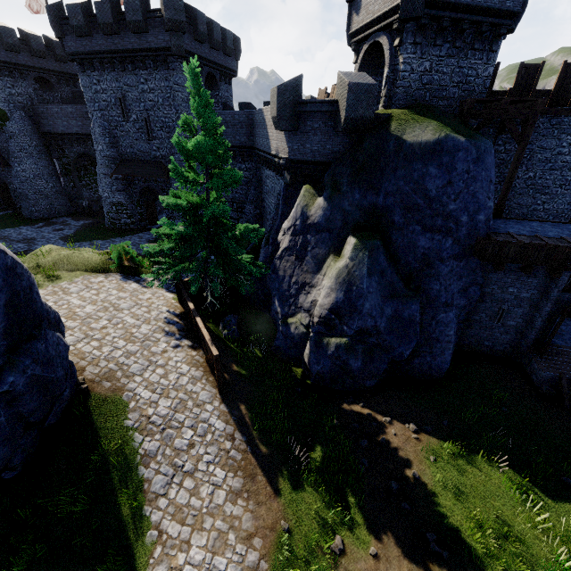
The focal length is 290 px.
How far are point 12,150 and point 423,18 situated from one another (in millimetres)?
38120

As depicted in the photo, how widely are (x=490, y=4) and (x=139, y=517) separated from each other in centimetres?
2204

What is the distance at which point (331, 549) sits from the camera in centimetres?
761

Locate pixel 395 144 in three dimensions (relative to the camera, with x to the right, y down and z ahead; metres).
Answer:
(4.70, -6.04, 12.19)

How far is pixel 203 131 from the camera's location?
38.1ft

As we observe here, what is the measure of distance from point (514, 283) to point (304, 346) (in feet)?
31.1

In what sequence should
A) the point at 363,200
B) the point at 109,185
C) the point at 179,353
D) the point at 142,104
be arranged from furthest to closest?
the point at 109,185
the point at 142,104
the point at 363,200
the point at 179,353

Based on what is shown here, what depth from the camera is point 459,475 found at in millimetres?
9125

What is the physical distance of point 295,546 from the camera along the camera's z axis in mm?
7566

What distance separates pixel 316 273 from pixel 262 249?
5.94m

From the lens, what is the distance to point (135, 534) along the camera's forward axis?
293 inches

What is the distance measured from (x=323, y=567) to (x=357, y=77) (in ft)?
55.2

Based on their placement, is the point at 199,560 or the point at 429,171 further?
the point at 429,171

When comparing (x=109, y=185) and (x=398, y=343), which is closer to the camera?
(x=398, y=343)

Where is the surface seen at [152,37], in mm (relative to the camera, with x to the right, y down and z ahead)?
(-9833, -18252, 21047)

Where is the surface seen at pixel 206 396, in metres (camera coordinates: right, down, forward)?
(-2.86, 4.02, 10.33)

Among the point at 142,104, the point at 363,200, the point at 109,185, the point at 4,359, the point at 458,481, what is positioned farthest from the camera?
the point at 109,185

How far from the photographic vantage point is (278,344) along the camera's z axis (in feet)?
46.2

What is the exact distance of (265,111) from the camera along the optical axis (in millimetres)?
18250

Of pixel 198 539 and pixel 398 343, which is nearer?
pixel 198 539

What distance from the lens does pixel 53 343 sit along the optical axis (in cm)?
768

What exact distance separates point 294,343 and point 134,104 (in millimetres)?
24752

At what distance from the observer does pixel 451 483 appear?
352 inches
